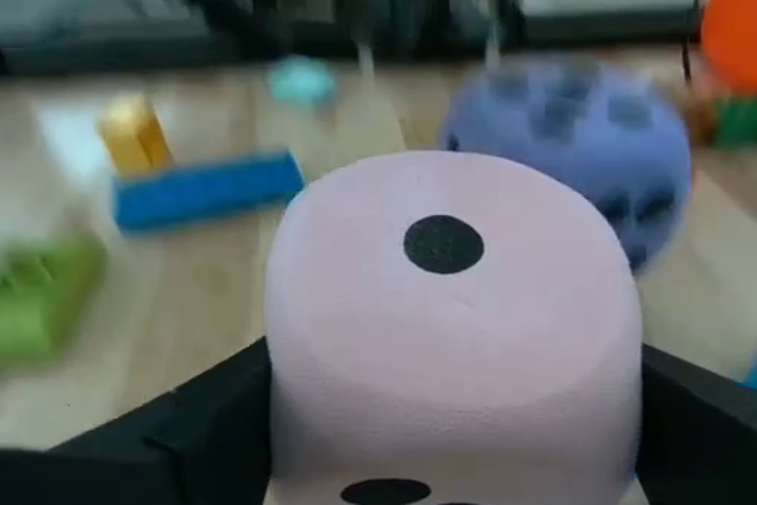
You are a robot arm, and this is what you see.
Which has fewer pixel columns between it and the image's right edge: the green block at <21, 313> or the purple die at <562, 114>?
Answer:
the purple die
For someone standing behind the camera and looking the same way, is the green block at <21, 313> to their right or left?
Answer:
left
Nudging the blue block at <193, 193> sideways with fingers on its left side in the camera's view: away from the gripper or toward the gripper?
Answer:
toward the gripper
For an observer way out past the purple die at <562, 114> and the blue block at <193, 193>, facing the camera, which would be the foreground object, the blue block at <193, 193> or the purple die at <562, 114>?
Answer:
the blue block
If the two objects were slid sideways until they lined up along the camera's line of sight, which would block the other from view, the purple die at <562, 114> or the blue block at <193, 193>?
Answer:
the purple die
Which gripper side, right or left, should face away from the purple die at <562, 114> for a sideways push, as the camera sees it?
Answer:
left
